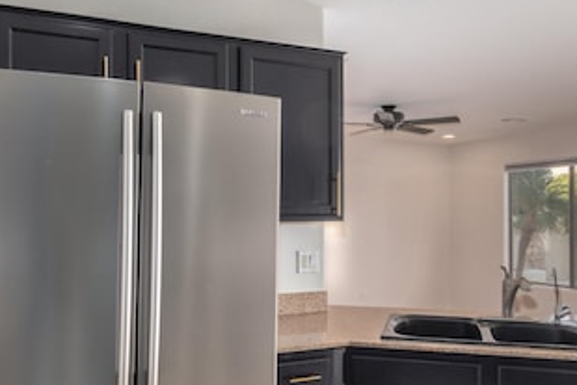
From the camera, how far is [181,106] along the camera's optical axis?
1.80 meters

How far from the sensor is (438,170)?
7.82m

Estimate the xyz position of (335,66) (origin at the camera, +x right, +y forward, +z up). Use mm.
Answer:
(232, 2915, 623)

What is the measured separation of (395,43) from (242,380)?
7.62 ft

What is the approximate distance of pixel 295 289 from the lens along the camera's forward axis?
3171 millimetres

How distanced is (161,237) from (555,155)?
18.8 ft

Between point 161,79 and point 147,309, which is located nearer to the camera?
point 147,309

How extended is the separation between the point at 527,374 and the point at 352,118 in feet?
13.4

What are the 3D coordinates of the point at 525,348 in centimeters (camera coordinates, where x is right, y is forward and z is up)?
(98, 246, -65)

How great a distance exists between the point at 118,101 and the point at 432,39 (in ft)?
7.35

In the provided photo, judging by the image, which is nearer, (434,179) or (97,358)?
(97,358)

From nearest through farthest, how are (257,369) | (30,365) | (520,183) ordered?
1. (30,365)
2. (257,369)
3. (520,183)

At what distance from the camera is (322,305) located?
3.27 meters

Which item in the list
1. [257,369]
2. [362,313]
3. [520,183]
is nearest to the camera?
[257,369]

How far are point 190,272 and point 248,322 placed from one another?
0.85ft

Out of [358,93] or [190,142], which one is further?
[358,93]

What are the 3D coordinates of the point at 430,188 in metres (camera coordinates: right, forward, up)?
(1.86, 7.78, 0.05)

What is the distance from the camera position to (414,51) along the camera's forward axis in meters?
3.64

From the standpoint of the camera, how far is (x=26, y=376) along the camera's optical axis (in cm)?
157

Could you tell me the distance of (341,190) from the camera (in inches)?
115

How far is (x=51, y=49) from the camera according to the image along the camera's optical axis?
228 centimetres

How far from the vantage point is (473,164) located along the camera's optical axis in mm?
7572

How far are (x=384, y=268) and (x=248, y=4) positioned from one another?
201 inches
